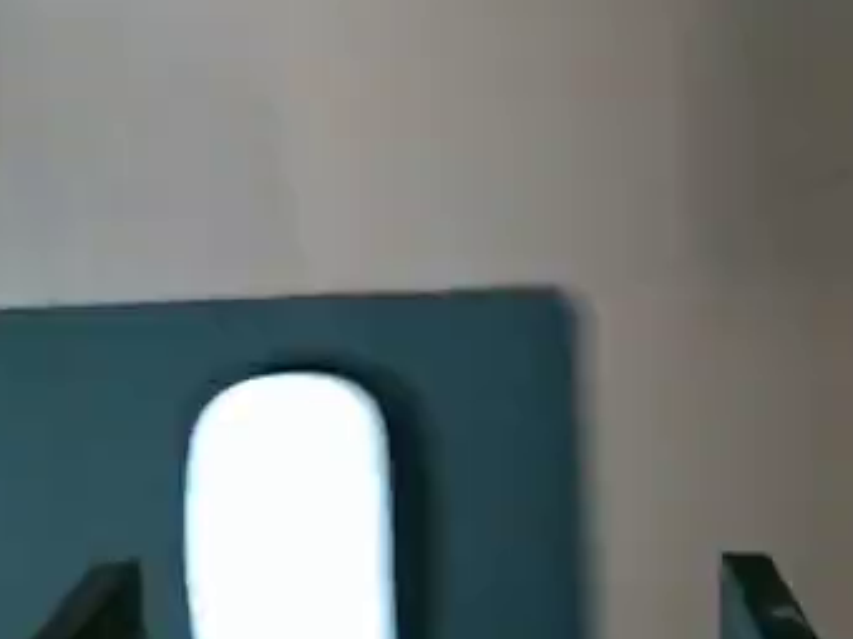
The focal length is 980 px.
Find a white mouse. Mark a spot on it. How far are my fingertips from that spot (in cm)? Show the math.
Where the fingertips would meet: at (440, 564), depth ≈ 15.6 cm
White mouse: at (285, 484), depth ≈ 29.2 cm
Forward = object depth − fingertip depth = 29.2 − 15.6 = 13.6 cm
Right of the fingertips ≈ -5.4 cm
Down from the fingertips ≈ 2.4 cm
Straight-line distance = √(forward² + right² + down²) = √(13.6² + (-5.4)² + 2.4²) = 14.8 cm
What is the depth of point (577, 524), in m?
0.301
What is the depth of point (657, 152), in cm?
29.4
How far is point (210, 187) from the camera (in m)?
0.306
